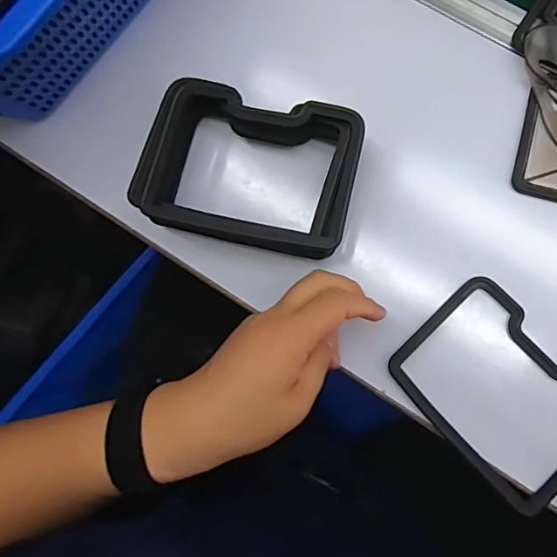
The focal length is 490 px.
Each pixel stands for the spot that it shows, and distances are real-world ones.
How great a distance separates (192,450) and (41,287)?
2.625ft

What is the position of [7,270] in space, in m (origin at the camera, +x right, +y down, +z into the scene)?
(-0.460, -0.031, 1.005)

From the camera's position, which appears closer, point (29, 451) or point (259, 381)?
point (259, 381)

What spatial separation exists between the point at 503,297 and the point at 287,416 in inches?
7.12

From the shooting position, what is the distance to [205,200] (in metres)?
0.419

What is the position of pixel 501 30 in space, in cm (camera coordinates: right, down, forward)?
(20.4, -22.8, 39.1)

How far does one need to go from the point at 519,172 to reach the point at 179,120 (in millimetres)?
273

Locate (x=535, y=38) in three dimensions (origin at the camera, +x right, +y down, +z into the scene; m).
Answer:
(0.208, -0.195, 0.341)

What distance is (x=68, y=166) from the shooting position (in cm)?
50.0

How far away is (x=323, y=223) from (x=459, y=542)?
316 millimetres

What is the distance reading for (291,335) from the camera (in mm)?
318

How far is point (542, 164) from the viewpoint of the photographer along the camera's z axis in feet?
1.187

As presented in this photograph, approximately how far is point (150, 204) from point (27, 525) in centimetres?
19.7

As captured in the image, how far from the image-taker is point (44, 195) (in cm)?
107.1

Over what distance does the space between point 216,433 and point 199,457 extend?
0.017 metres

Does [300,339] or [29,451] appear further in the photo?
[29,451]

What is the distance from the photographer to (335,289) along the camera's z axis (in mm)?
334

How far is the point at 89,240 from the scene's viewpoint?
3.431 ft

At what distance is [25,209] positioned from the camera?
43.42 inches

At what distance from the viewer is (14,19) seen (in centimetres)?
33.9
